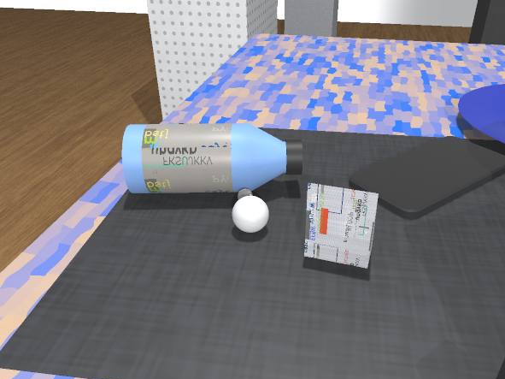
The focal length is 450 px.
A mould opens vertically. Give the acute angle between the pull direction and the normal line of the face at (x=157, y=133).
16°.
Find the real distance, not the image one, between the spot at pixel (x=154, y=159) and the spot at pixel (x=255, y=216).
3.7 inches.
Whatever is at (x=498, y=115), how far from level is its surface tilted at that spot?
18°.
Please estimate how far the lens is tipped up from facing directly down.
59°.
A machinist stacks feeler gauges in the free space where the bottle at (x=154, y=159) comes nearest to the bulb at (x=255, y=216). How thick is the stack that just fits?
0.3 inches.
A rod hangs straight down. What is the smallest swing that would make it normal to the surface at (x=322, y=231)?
90°.
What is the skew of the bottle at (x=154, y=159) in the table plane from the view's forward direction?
89°.
